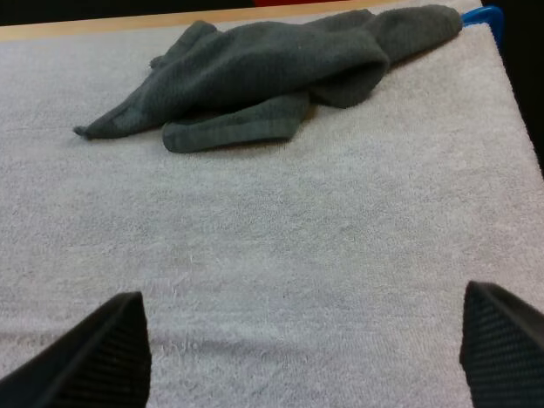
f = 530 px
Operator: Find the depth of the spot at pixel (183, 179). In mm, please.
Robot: 483
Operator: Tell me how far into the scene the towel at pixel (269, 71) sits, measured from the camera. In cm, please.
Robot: 49.6
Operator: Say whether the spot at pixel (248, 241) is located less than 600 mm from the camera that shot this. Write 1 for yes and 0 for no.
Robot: 1
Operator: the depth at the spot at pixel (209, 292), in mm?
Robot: 393
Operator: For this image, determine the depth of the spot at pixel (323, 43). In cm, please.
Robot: 50.6
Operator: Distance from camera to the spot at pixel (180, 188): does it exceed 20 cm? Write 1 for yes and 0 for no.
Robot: 1
